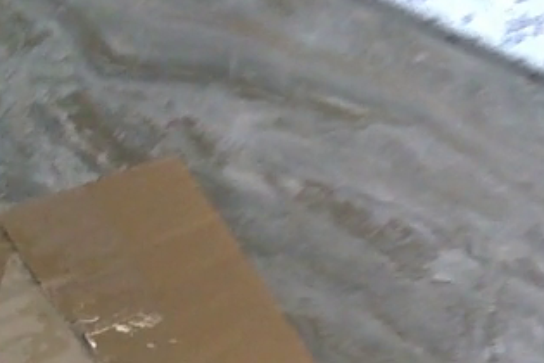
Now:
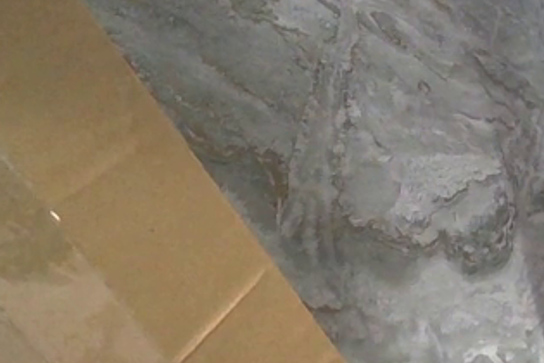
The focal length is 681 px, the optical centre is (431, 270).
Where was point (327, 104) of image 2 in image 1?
[474, 344]
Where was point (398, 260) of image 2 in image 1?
out of view
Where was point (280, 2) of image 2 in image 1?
[437, 261]
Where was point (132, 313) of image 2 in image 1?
out of view
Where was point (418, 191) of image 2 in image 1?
out of view
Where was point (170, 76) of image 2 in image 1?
[347, 332]
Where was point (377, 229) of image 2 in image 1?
out of view
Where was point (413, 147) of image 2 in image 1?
out of view
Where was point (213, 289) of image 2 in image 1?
out of view
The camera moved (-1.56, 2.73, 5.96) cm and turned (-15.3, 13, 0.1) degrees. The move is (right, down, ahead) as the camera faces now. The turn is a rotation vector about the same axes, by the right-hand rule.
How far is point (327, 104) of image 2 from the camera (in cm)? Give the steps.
Same point in image 1: (474, 344)
Lens distortion: small
Without the rotation = (474, 344) rotated by (15.3, -13, -0.1) degrees = (317, 160)
Shift in y = 160 - 104 = 56 px
Pixels from centre = 160 - 270 = -110 px
Depth = (focal length * move down - pixels from centre * move ahead) / shift = (681 * 2.73 - (-110) * 5.96) / 56 = (1859.13 - (-655.6)) / 56 = 2514.73 / 56 = 44.9 cm
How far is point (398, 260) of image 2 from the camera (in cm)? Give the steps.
Same point in image 1: out of view, so can't triangulate
Depth ~ 47.9 cm
